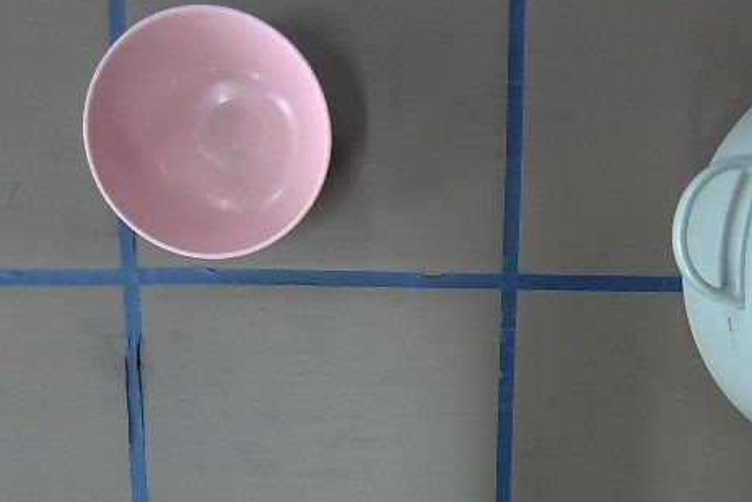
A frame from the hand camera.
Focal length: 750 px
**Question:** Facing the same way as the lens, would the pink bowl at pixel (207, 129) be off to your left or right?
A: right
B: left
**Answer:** B

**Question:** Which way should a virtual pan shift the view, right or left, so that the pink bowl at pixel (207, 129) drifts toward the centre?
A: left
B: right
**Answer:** A

